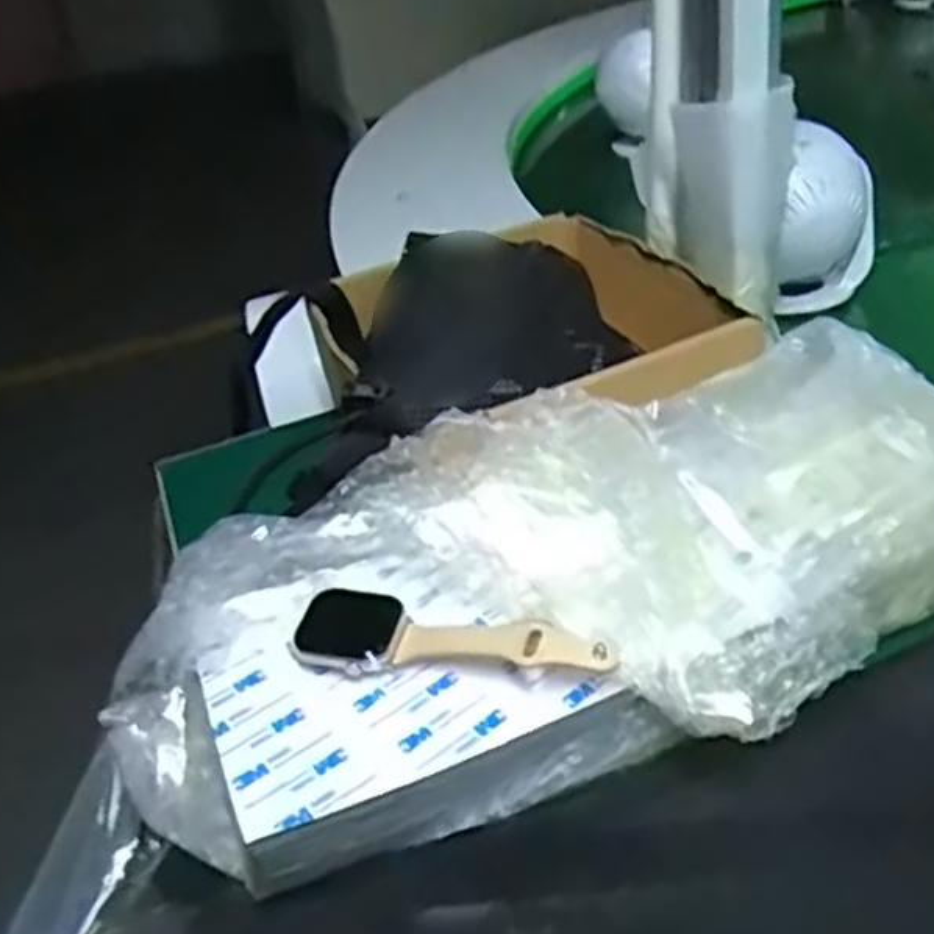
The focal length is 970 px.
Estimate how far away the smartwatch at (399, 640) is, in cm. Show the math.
Endpoints: (298, 623), (614, 669)
Real size ~ 12.6 cm
Size in pixels = sqrt((614 - 298)**2 + (669 - 623)**2) = 319 px
Distance = focal length * real size / size in pixels = 970 * 12.6 / 319 = 38.3 cm
